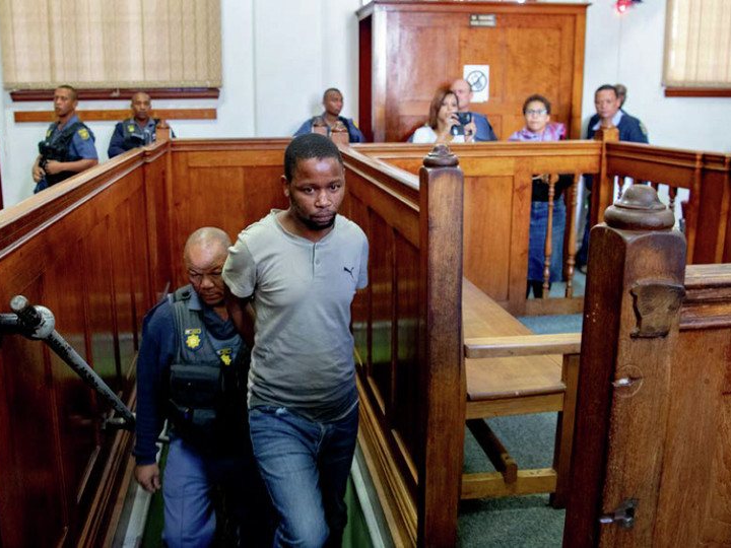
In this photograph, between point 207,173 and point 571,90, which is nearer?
point 207,173

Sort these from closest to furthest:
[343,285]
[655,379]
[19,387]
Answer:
[655,379]
[19,387]
[343,285]

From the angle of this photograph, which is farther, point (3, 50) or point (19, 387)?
point (3, 50)

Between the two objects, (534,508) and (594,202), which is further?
(594,202)

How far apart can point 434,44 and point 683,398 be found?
5548 mm

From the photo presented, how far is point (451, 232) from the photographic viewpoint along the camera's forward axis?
1791mm

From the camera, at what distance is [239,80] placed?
6.90 meters

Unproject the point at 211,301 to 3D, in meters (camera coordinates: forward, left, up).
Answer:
(2.24, 0.45, -0.08)

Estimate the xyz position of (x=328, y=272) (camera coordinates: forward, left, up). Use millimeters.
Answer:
(1886, 92, 4)

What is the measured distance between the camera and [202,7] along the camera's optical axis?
673cm

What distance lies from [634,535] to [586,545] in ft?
0.23

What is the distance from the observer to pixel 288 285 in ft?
6.06

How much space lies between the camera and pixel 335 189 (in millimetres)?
1863

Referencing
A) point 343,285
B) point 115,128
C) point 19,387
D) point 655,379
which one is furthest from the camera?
point 115,128

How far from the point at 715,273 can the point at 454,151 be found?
124 inches

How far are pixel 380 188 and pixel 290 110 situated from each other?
4.67 m

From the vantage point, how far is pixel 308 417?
1.95m

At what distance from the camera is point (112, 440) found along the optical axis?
8.42 ft

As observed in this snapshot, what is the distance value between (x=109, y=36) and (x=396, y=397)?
5.47 meters

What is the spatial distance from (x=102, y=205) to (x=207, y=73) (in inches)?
182

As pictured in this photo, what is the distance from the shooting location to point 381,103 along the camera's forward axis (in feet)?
20.5

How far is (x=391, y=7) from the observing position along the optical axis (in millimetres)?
6102

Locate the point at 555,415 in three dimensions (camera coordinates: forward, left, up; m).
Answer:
(3.24, -0.81, -0.60)
